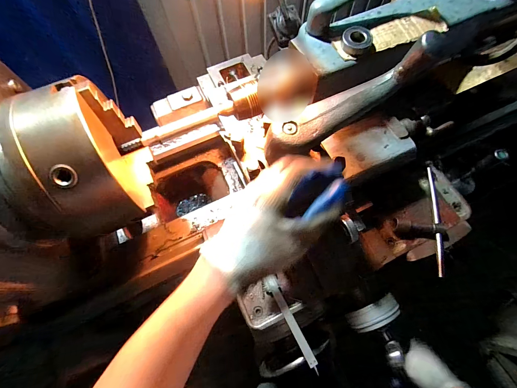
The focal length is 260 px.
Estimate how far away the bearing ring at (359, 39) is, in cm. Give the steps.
Edge pixels: (341, 41), (373, 41)
Physical size ≈ 5.5 cm
Size in pixels = 373 − 341 = 32 px
Distance from the camera = focal length × physical size ÷ size in pixels = 260 × 5.5 ÷ 32 = 44.7 cm
